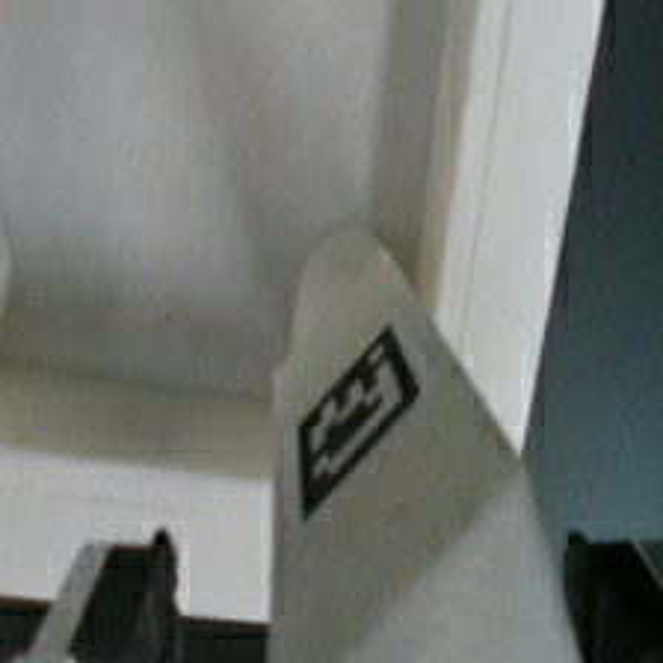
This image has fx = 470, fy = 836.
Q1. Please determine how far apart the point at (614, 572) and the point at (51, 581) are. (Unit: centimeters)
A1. The point at (614, 572) and the point at (51, 581) are 13.4 centimeters apart.

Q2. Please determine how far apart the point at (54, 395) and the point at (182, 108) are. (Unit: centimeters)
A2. The point at (54, 395) and the point at (182, 108) are 6.0 centimeters apart.

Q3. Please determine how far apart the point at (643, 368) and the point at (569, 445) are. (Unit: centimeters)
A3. The point at (643, 368) and the point at (569, 445) are 2.8 centimeters apart.

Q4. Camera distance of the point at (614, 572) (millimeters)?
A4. Along the camera's viewing axis, the point at (614, 572) is 74 millimeters out.

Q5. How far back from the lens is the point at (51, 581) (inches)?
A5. Relative to the camera, the point at (51, 581) sits at a depth of 5.0 inches.

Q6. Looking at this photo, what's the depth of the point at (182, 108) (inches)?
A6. The z-distance from the camera to the point at (182, 108) is 5.0 inches.

